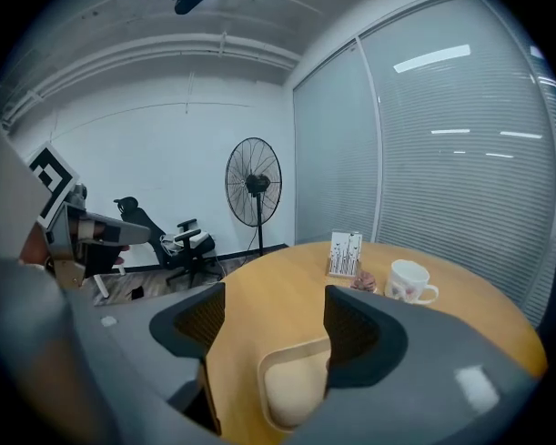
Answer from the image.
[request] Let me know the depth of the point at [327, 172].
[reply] 45.9 inches
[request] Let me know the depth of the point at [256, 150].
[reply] 41.8 inches
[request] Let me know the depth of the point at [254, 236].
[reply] 72.6 inches
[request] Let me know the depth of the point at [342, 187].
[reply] 41.1 inches
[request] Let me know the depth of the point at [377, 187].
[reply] 30.6 inches
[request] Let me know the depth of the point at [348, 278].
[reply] 14.5 inches
